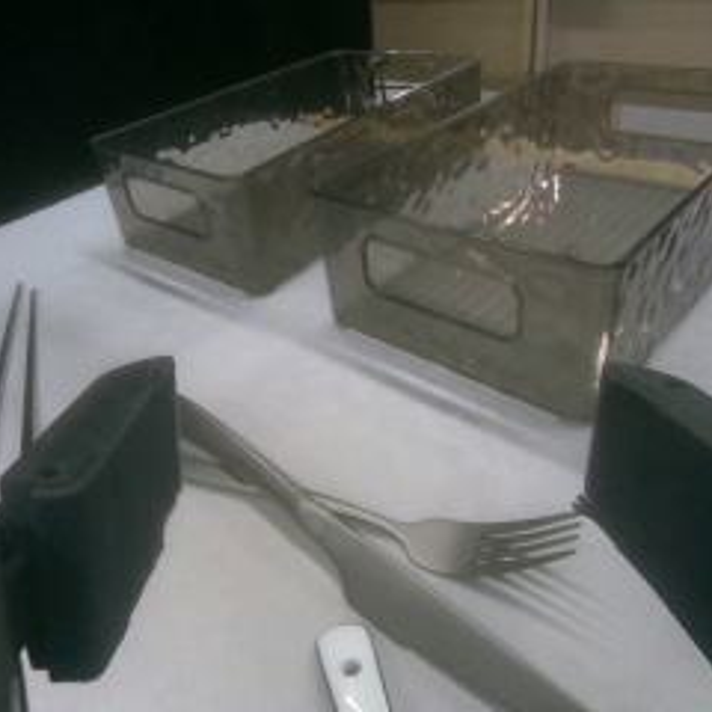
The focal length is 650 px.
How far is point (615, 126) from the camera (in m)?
0.446
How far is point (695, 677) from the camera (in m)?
0.185
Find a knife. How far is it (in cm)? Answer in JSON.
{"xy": [428, 627], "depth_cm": 20.7}
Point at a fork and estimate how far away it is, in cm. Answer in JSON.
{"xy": [455, 547], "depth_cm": 23.0}
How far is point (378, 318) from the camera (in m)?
0.327
